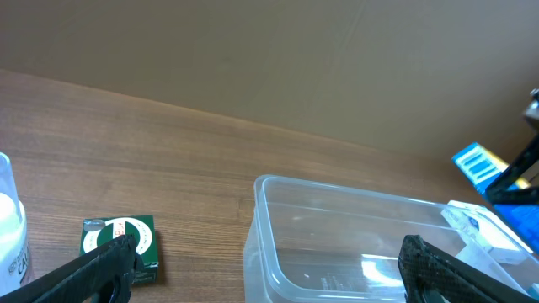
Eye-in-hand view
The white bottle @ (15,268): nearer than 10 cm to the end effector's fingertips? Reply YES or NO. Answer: NO
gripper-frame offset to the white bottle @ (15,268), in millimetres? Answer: left: 144 mm, down: 56 mm, forward: 38 mm
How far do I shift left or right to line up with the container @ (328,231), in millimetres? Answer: right: 73 mm
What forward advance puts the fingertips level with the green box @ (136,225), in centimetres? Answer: 13.5 cm
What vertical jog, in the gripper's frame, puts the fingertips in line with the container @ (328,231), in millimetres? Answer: down: 164 mm
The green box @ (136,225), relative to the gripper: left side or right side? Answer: left
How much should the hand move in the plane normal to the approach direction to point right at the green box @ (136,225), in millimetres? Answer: left: 131 mm, down: 110 mm
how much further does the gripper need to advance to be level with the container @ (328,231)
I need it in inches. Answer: 7.4 in
